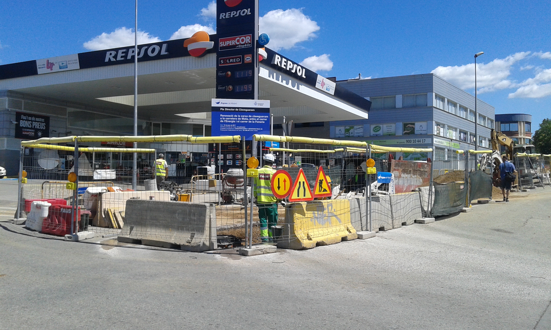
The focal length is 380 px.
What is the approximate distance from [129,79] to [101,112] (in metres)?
11.2

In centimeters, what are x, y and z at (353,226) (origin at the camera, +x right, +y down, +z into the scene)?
(187, 146, 916)

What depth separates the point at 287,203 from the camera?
797 centimetres

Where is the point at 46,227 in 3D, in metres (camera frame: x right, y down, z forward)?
(-5.42, 1.49, 9.08)

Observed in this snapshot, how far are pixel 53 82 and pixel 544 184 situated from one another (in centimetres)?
3235

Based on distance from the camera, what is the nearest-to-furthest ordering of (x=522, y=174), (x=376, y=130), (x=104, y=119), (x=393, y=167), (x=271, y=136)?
1. (x=271, y=136)
2. (x=393, y=167)
3. (x=522, y=174)
4. (x=104, y=119)
5. (x=376, y=130)

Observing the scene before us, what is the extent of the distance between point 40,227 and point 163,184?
23.5 ft

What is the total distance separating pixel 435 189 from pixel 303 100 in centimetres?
1743

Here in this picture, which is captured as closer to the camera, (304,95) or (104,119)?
(304,95)

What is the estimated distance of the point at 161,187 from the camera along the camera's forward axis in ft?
47.9

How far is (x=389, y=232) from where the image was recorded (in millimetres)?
9867

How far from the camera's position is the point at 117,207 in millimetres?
10164

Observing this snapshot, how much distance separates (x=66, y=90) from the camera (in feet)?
85.3

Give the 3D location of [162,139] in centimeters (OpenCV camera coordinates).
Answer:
(-238, -55, 807)

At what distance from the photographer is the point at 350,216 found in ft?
29.5

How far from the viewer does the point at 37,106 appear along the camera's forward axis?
28.0m

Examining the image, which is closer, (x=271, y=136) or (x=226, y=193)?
(x=271, y=136)

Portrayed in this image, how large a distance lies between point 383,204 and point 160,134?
33.1m

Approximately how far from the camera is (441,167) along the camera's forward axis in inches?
775

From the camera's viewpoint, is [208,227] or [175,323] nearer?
[175,323]

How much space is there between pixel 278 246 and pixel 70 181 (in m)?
4.95

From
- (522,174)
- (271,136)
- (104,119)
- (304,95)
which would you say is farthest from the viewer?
(104,119)

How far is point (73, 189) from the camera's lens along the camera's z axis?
28.0ft
